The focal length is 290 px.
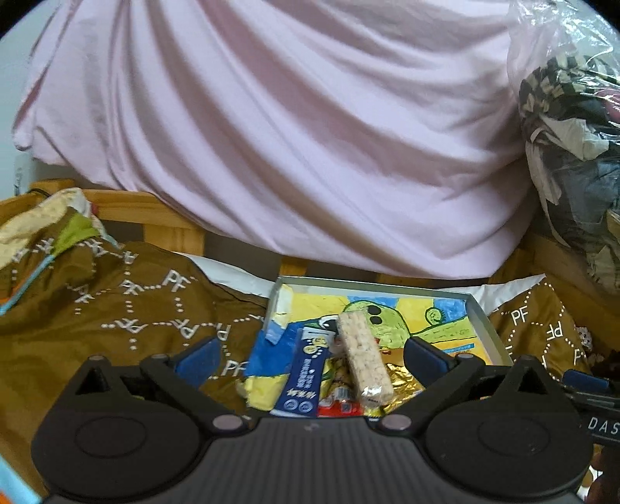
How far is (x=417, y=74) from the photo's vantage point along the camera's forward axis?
1.424 feet

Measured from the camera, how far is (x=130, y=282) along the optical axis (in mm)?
341

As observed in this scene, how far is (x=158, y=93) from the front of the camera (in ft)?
1.212

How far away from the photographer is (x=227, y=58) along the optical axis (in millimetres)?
372

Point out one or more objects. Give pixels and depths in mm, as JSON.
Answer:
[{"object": "shallow grey tray", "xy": [479, 314], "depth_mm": 431}, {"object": "pale puffed-rice bar", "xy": [362, 359], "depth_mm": 300}, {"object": "large pink cloth", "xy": [291, 128], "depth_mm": 430}, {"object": "blue packet", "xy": [304, 382], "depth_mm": 295}, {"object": "brown patterned cover", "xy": [116, 310], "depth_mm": 294}]

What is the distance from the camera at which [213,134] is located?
15.74 inches

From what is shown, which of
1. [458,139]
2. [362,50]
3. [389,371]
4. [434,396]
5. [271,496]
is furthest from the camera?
[458,139]

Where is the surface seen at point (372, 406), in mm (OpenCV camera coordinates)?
(62, 143, 271)

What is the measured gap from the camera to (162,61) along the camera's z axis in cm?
34.9

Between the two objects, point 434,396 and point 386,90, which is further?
point 386,90

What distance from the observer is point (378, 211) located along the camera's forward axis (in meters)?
0.477

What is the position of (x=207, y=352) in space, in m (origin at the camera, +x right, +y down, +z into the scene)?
(-0.048, 0.038, 0.120)

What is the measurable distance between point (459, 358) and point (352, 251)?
393 mm

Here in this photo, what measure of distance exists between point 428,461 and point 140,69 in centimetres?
59.1

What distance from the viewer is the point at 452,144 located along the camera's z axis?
18.61 inches

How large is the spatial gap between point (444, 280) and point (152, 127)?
0.609 metres

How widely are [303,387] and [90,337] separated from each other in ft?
0.801

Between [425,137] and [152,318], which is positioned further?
[425,137]
